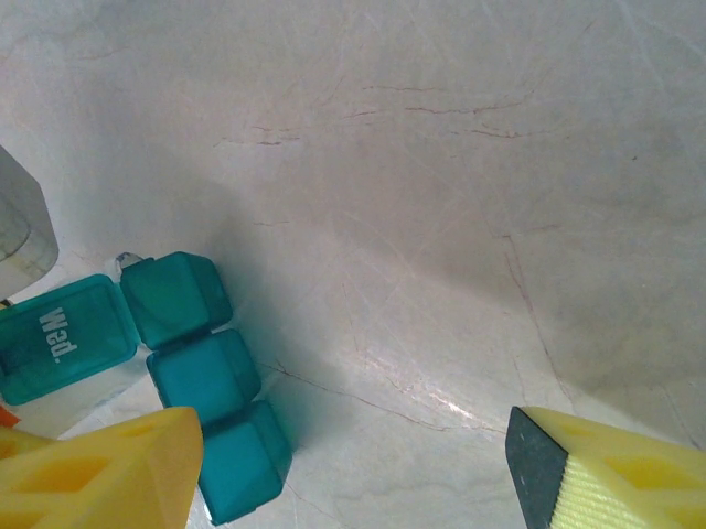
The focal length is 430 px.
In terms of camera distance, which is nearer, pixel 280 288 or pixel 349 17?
pixel 349 17

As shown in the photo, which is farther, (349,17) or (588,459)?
(349,17)

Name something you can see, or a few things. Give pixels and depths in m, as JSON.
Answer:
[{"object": "pale table", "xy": [495, 165], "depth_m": 0.103}]

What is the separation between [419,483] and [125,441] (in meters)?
0.092

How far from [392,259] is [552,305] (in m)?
0.043

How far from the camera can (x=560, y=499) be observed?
0.071 m

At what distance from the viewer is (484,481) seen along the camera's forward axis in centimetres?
12.0

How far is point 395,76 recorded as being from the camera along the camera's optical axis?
4.46 inches

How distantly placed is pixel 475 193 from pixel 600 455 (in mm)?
63

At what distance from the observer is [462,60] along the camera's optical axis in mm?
103

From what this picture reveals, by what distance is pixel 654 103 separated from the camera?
8.5 cm

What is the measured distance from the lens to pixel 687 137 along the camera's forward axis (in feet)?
0.272

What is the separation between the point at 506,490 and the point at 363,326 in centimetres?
6.0

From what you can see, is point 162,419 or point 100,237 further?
point 100,237

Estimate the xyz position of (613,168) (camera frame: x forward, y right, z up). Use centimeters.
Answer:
(9.0, 5.6, 2.1)

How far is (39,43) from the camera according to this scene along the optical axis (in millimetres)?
212

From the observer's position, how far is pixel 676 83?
0.082 m

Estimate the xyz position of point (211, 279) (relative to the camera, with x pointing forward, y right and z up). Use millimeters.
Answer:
(153, -48, -5)
